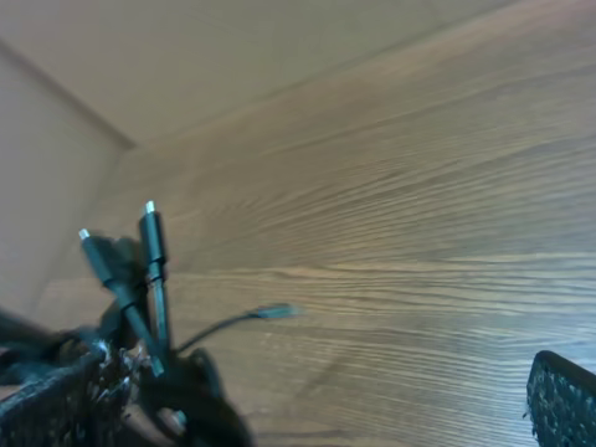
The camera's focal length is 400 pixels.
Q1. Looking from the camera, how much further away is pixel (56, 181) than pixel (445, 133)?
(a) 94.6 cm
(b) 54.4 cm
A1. b

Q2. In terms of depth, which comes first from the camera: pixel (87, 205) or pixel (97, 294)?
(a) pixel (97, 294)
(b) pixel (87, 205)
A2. a

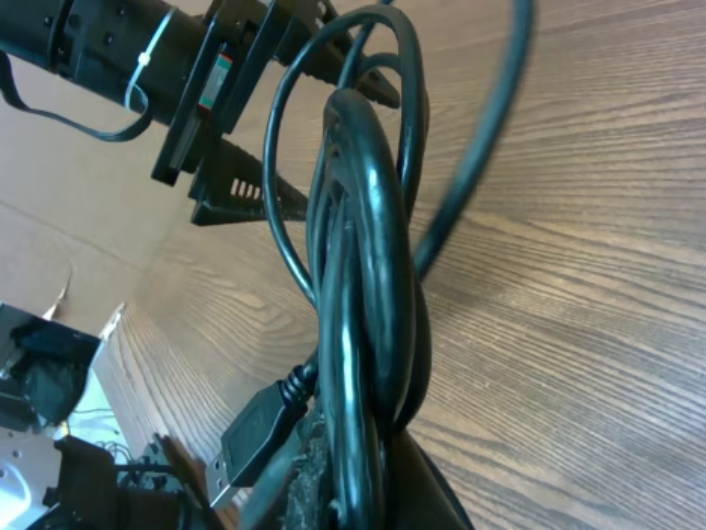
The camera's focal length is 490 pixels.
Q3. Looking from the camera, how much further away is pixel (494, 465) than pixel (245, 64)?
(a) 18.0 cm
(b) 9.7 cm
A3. b

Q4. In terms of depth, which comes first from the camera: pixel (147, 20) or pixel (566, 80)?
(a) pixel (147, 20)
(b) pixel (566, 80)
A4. a

